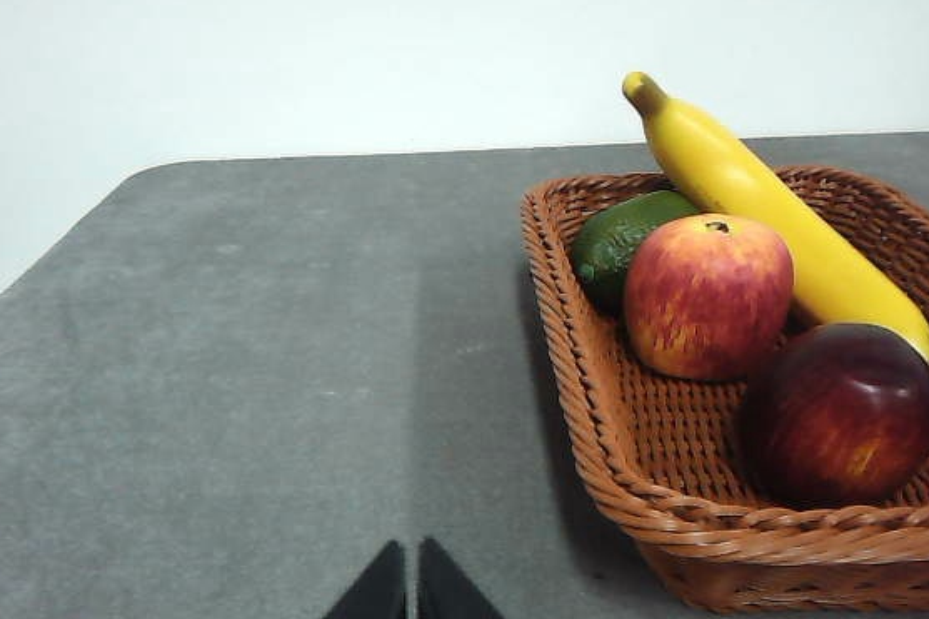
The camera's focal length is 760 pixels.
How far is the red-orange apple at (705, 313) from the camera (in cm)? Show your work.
True span ≈ 7.2 cm
Endpoints: (700, 379), (715, 215)
Apparent span = √((715 − 700)² + (379 − 215)²) = 165 px
Distance = focal length × true span / apparent span = 760 × 7.2 / 165 = 33.2 cm
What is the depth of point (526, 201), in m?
0.419
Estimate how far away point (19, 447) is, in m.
0.345
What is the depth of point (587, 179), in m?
0.440
